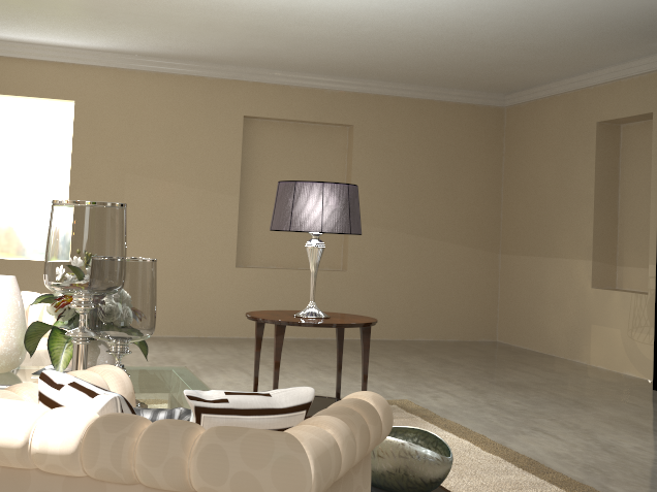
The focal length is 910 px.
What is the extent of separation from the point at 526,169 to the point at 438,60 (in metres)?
1.67

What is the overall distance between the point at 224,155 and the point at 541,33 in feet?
9.90

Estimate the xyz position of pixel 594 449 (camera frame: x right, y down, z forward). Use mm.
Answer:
(1226, 934, 4319)

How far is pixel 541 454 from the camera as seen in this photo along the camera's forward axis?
164 inches

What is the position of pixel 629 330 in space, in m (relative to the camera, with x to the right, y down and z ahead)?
(2.24, 0.62, 6.91)

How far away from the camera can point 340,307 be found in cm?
830

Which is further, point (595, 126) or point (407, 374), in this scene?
point (595, 126)

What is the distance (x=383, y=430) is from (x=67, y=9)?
189 inches

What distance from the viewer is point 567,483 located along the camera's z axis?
363cm

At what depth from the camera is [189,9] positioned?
5.93 m

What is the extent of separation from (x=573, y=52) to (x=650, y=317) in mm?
2005

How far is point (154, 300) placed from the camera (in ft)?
10.1

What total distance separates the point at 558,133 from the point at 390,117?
1.51m

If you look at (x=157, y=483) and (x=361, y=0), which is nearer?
(x=157, y=483)

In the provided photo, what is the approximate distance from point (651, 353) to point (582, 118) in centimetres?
204

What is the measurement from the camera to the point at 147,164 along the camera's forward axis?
772 cm

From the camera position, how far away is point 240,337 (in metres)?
8.02

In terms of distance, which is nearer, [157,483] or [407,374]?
[157,483]

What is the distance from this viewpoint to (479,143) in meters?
8.69

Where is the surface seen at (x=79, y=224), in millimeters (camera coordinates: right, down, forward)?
(-754, -66, 2752)

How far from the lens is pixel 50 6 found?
237 inches

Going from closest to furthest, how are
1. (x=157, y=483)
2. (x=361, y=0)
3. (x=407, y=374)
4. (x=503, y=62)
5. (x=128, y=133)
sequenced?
(x=157, y=483)
(x=361, y=0)
(x=407, y=374)
(x=503, y=62)
(x=128, y=133)

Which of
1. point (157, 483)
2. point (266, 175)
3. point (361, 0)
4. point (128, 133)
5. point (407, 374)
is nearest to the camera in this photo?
point (157, 483)
